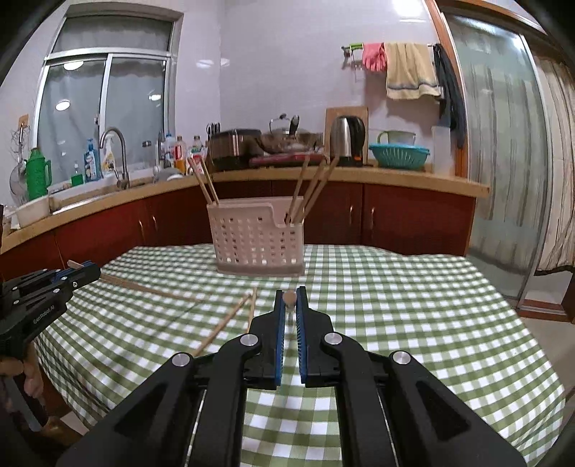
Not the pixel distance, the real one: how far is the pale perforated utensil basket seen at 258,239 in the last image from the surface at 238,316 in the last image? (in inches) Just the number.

6.0

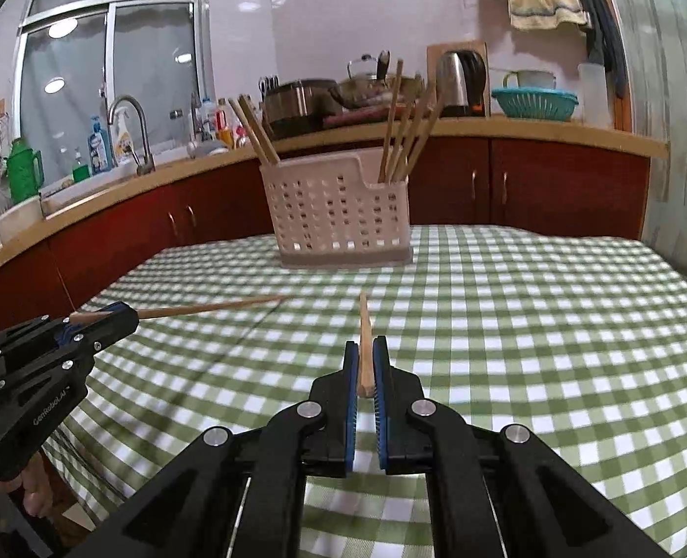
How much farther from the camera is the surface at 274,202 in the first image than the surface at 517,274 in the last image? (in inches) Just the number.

5.1

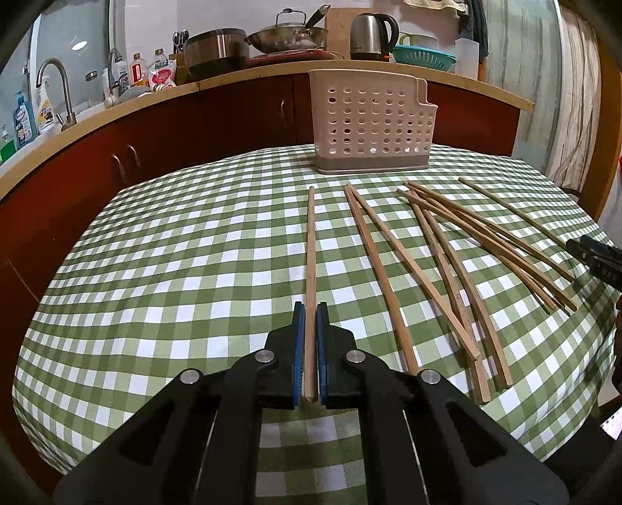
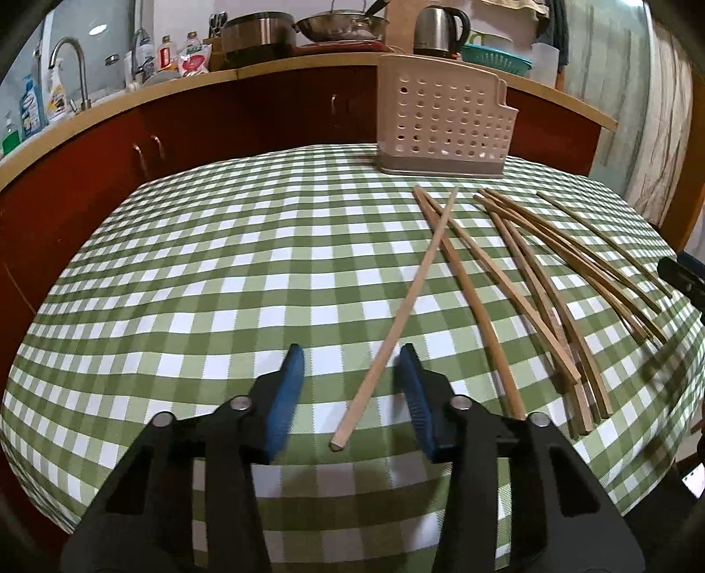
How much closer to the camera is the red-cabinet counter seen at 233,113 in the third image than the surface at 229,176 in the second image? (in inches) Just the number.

6.8

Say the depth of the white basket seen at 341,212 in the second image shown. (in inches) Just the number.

14.5

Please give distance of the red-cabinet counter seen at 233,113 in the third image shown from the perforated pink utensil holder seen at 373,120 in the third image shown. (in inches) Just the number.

25.3

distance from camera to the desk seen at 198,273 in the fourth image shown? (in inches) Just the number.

6.9

